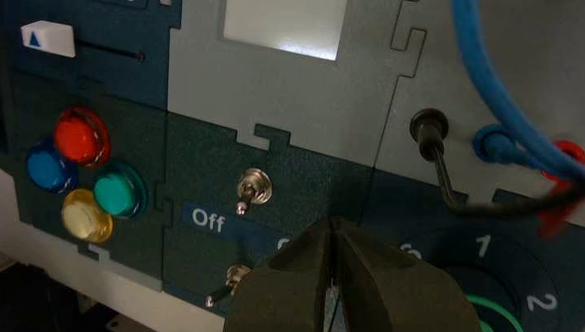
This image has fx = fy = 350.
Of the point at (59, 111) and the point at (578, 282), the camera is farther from the point at (59, 111).
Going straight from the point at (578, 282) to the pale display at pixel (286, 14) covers 15.1 centimeters.
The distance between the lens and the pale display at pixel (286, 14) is 13.4 centimeters.
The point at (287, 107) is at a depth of 14.4 centimeters.
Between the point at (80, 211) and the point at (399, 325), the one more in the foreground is the point at (399, 325).
